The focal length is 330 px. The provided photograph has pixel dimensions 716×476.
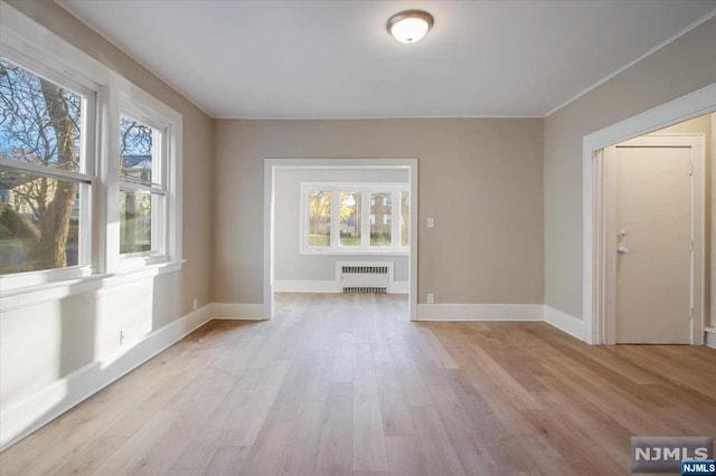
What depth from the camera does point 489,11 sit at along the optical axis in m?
2.12

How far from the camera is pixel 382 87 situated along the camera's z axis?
10.8 ft

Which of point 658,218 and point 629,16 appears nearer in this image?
point 629,16

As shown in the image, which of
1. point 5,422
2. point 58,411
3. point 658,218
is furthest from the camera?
point 658,218

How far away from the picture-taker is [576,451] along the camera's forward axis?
5.58 feet

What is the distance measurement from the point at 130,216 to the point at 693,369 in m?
4.94

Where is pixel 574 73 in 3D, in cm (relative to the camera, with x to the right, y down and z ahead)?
(197, -150, 299)

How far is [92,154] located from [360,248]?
451 centimetres

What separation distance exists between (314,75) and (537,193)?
121 inches

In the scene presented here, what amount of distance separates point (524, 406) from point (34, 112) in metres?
3.56

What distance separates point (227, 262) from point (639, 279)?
460 cm

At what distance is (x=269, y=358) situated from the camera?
295 centimetres

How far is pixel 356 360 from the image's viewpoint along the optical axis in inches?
115

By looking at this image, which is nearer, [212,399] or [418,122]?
[212,399]

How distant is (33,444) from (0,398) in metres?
0.30

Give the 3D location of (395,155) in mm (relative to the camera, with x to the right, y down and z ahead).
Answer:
(478, -1049, 4203)

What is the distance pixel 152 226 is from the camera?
10.7ft

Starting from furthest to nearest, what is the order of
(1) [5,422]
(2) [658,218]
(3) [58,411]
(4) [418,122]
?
(4) [418,122]
(2) [658,218]
(3) [58,411]
(1) [5,422]

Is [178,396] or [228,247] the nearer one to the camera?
[178,396]

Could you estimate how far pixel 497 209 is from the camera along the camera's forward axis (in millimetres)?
4203

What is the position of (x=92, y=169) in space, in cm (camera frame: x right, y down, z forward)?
(-191, -50, 238)

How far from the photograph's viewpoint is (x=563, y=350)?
10.4 ft

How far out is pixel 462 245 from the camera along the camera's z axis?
13.8 ft
